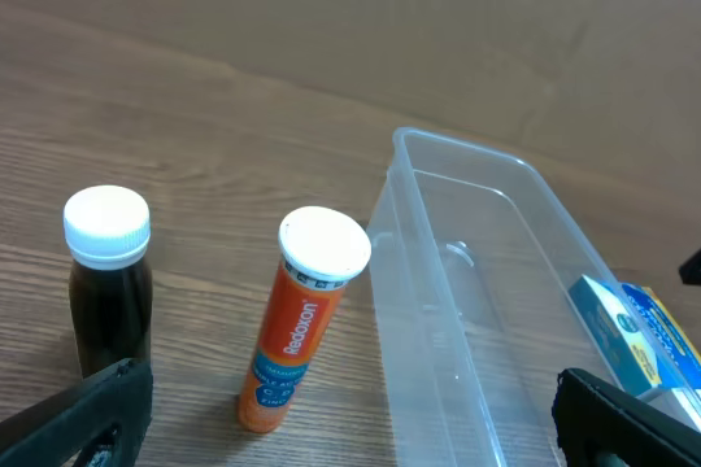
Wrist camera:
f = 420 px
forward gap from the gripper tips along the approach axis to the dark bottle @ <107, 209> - 75 millimeters
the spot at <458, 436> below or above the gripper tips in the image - below
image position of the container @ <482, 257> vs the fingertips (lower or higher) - higher
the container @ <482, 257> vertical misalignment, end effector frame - 126 millimeters down
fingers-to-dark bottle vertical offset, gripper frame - 11 millimeters up
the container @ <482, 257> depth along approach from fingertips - 285 millimeters
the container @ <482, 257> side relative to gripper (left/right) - right
